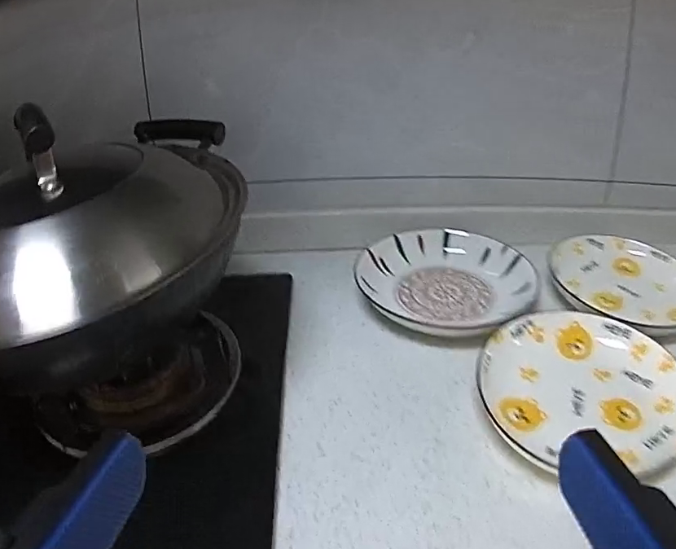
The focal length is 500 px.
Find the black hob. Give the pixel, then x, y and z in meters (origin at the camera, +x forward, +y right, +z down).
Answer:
[215, 470], at (0.372, -0.098, 0.155)

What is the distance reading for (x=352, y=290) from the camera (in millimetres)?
587

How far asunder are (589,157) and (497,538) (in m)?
0.51

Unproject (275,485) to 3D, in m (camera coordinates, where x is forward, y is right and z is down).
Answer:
(0.360, -0.048, 0.160)

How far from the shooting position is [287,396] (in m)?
0.45

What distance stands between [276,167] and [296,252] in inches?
4.56

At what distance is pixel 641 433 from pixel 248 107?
543 mm

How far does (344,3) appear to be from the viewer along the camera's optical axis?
1.671 ft

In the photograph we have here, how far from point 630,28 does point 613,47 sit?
1.53 inches

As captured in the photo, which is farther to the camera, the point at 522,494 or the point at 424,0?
the point at 424,0

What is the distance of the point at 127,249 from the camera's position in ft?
1.02

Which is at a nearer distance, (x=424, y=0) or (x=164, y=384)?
(x=164, y=384)

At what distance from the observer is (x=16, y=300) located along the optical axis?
274mm

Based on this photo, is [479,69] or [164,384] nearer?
[164,384]

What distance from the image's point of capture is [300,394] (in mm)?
450

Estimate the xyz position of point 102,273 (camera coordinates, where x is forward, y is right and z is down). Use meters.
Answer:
(0.297, -0.150, -0.001)

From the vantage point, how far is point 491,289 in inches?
22.52

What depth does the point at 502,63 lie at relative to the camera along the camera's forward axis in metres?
0.55
